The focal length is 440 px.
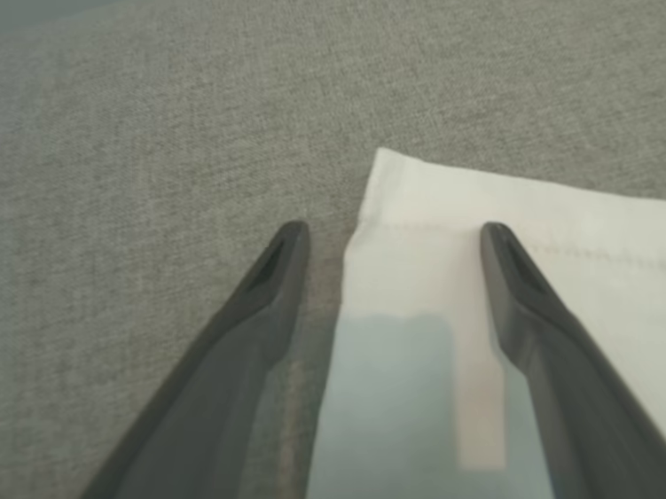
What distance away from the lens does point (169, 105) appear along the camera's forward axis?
11.4 cm

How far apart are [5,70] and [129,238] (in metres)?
0.070

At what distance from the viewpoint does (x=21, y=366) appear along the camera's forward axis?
99mm

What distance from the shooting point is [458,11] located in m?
0.112

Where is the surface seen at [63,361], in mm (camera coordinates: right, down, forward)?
(-56, 23, 98)

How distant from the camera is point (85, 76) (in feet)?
0.395

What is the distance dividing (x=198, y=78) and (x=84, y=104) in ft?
0.100

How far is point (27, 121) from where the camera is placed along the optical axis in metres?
0.118

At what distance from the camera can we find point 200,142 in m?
0.109

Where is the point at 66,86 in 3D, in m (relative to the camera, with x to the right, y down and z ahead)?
(-0.072, -0.044, 0.120)

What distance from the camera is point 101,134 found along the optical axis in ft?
0.373

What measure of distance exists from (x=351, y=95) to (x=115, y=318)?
0.075m

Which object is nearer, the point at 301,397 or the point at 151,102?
the point at 301,397

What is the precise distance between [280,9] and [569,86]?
0.082m

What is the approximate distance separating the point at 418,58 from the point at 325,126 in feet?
0.103

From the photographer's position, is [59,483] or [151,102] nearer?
[59,483]

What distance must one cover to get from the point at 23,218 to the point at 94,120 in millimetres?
29

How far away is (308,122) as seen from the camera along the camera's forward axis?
10.7cm

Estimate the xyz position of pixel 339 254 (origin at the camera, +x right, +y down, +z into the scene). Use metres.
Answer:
(0.002, 0.001, 0.099)

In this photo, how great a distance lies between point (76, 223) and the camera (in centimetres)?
10.7
